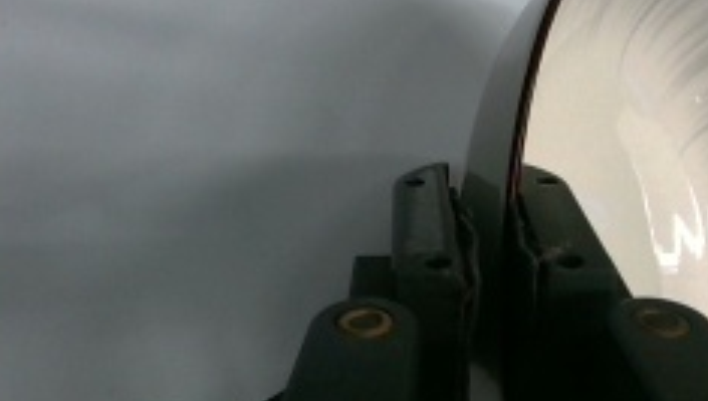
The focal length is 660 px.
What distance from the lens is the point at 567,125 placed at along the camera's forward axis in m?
0.174

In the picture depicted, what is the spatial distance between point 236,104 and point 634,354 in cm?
12.0

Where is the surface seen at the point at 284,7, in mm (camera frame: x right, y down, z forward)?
(-18, -52, 178)

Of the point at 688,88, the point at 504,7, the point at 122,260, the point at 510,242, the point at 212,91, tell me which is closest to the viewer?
the point at 510,242

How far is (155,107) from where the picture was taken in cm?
15.1

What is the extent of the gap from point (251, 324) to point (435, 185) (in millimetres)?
66

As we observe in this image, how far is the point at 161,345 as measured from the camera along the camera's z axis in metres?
0.139

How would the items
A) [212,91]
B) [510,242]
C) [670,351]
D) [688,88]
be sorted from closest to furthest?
[670,351] → [510,242] → [212,91] → [688,88]

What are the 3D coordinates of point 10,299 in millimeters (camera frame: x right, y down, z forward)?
(-63, 18, 126)

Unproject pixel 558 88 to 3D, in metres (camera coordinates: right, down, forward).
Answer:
(0.054, -0.029, 0.168)

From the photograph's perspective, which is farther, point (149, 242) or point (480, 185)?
point (149, 242)

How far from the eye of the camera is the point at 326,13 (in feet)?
0.610

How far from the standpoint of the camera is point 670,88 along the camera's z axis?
18.7cm

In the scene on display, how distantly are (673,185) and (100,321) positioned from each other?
0.544 ft

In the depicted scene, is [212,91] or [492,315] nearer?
[492,315]

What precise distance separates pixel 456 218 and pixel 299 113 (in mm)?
86

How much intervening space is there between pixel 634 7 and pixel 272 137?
100mm

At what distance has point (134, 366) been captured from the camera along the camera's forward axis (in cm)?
13.5

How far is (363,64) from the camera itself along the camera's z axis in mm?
189

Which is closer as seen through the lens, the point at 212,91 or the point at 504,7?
the point at 212,91

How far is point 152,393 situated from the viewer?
0.445 ft

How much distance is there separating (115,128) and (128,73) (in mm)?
13

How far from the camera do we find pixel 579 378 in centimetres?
7.6
